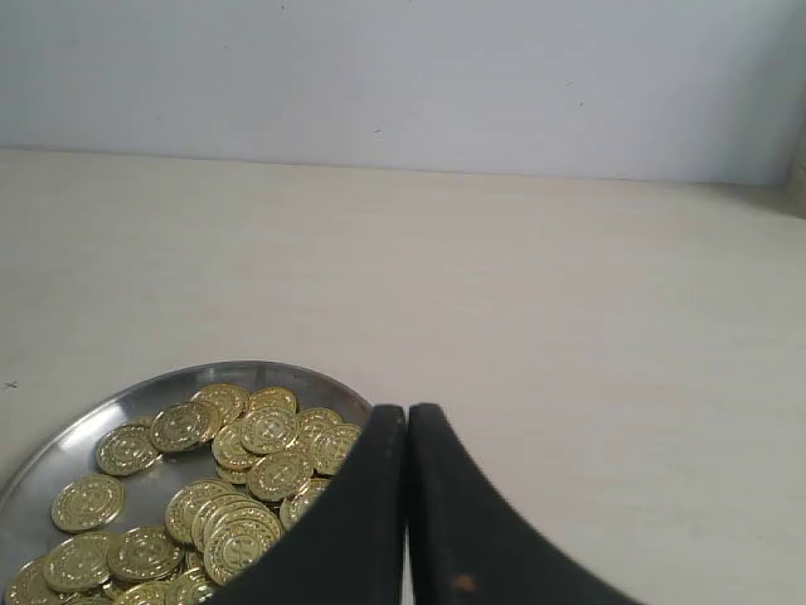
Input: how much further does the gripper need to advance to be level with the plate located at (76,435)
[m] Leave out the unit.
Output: 0.196
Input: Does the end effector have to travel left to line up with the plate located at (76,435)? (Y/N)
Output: Y.
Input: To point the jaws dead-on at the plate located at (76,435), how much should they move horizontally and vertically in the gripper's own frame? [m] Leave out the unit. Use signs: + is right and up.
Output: [-0.177, -0.130]
